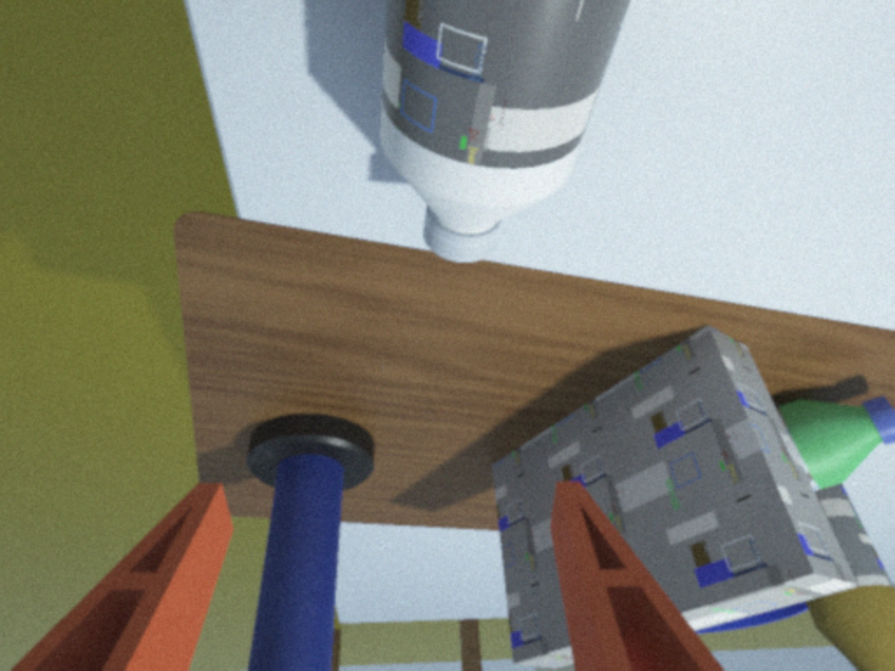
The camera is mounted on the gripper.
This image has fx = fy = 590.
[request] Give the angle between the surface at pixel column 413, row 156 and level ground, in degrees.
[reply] 45
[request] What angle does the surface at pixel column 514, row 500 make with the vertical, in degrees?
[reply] 0
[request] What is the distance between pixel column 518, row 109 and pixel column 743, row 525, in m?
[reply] 0.238
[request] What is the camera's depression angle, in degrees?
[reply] 39
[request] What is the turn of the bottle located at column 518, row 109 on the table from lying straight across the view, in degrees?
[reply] 82
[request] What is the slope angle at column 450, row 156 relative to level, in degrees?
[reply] 24
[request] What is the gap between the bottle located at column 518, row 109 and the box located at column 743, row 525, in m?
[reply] 0.170
